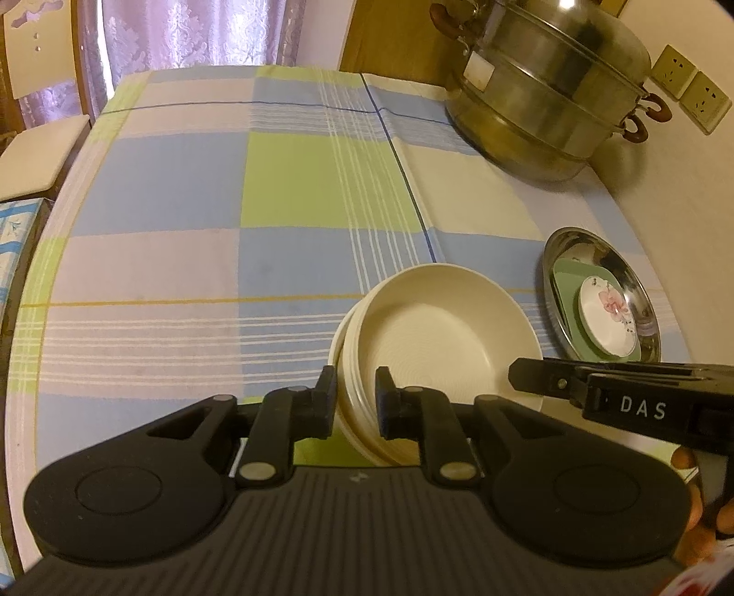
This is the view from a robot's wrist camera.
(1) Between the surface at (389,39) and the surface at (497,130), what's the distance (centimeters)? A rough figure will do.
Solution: 25 centimeters
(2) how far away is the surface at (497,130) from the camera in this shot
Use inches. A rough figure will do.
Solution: 15 inches
